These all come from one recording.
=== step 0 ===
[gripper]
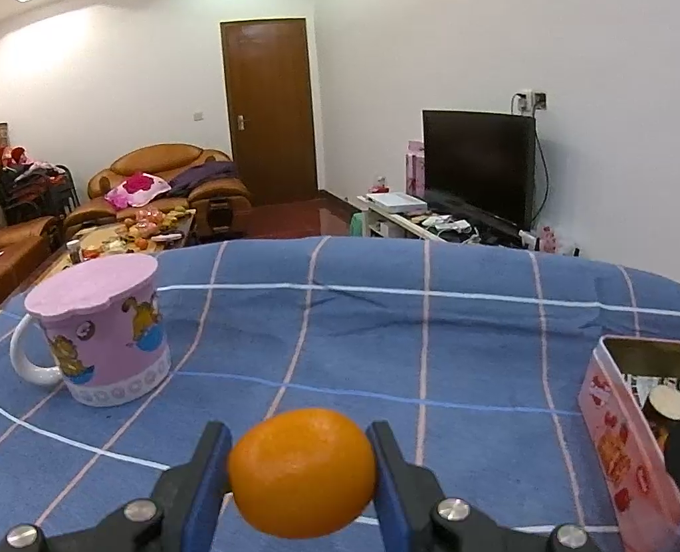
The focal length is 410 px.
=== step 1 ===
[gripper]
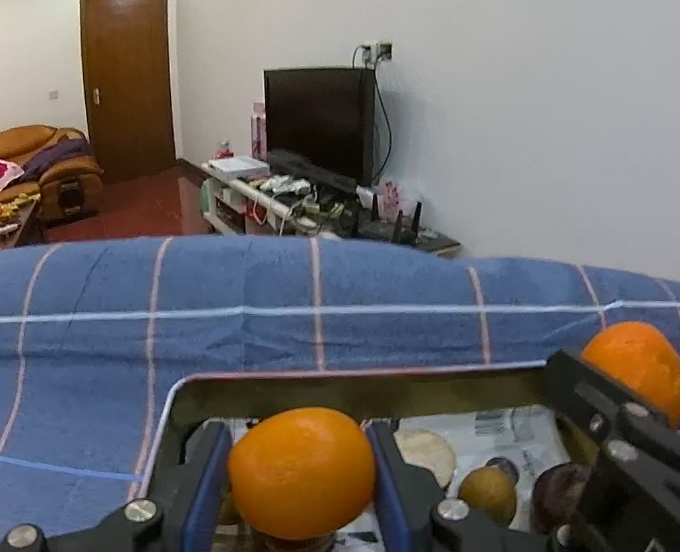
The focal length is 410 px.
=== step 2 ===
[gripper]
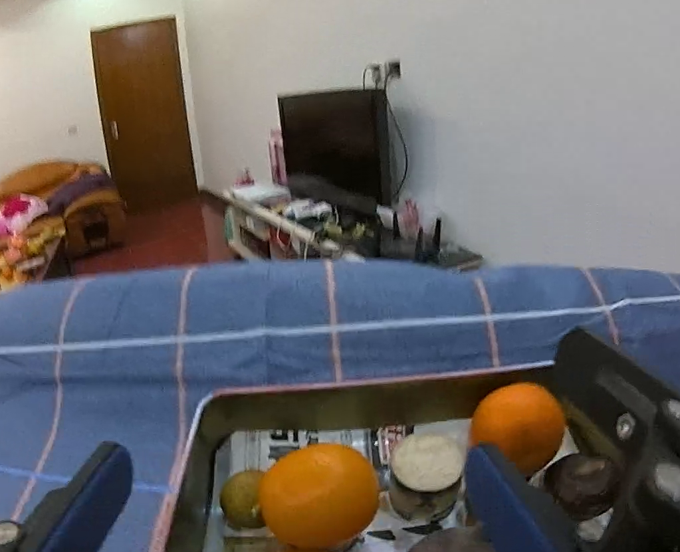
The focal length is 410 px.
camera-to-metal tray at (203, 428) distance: 16.2cm
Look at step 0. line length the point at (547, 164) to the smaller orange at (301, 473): 171.3cm
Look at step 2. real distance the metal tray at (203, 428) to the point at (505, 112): 124.0cm
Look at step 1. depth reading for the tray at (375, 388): 17.0cm
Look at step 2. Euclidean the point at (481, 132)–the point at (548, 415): 122.9cm
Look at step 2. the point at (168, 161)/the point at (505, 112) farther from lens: the point at (168, 161)
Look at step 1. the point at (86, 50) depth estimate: 296.8cm
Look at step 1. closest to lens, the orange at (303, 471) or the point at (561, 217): the orange at (303, 471)
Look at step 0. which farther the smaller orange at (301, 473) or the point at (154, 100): the point at (154, 100)
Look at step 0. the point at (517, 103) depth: 150.8cm
